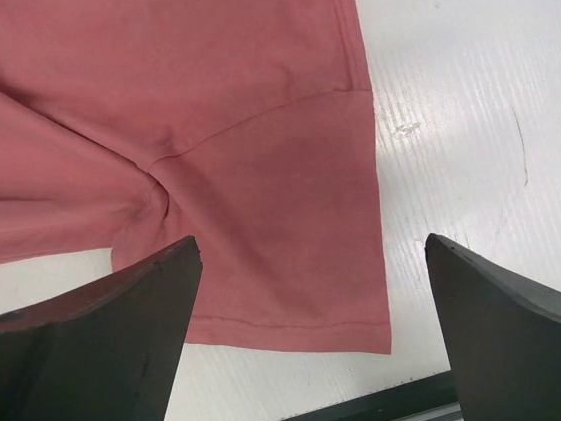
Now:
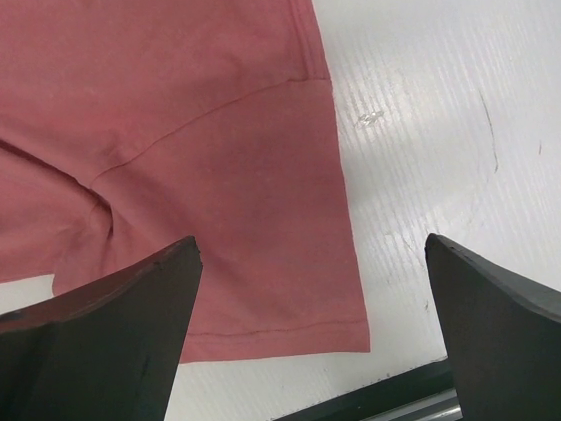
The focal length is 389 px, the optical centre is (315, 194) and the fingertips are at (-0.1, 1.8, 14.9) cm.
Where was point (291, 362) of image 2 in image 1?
[316, 358]
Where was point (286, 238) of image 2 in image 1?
[319, 238]
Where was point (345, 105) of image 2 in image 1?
[384, 115]
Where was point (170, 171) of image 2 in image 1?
[217, 166]
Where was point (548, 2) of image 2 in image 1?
out of view
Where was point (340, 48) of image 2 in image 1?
[382, 63]
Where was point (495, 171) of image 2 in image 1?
[525, 185]
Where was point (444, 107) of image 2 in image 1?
[478, 122]
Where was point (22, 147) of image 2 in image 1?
[87, 135]
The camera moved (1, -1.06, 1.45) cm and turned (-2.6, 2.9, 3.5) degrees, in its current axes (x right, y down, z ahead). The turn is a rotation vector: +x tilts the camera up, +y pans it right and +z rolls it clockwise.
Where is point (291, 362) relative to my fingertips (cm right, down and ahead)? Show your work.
Match in image 1: (316, 358)
Lens distortion: small
Without the rotation = (316, 358) rotated by (2.6, -2.9, -3.5) degrees = (306, 338)
Shift in y = 338 - 362 = -24 px
Pixels from centre = 338 - 194 = 144 px
Depth = (focal length * move down - pixels from centre * move ahead) / shift = (389 * (-1.06) - 144 * 1.45) / (-24) = (-412.34 - 208.8) / (-24) = -621.14 / (-24) = 25.9 cm
Right of the camera = (x - centre x) * depth / focal length = (291 - 315) * 25.9 / 389 = -1.6 cm
Down from the camera = (y - centre y) * depth / focal length = (362 - 194) * 25.9 / 389 = 11.2 cm
Offset = (right, down, depth) - fingertips = (-1.6, 11.2, 25.9) - (-0.1, 1.8, 14.9) = (-1.5, 9.4, 11.0) cm
Between the fingers? no
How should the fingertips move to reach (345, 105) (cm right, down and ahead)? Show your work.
Match in image 1: (384, 115)
Lens distortion: small
Without the rotation = (384, 115) rotated by (2.6, -2.9, -3.5) degrees = (359, 94)
Shift in x = 359 - 345 = 14 px
Pixels from centre = 359 - 315 = 44 px
Depth = (focal length * move right - pixels from centre * move ahead) / shift = (389 * 1 - 44 * 1.45) / 14 = (389 - 63.8) / 14 = 325.2 / 14 = 23.2 cm
Right of the camera = (x - centre x) * depth / focal length = (345 - 315) * 23.2 / 389 = 1.8 cm
Down from the camera = (y - centre y) * depth / focal length = (105 - 194) * 23.2 / 389 = -5.3 cm
Offset = (right, down, depth) - fingertips = (1.8, -5.3, 23.2) - (-0.1, 1.8, 14.9) = (1.9, -7.1, 8.3) cm
Between the fingers? no
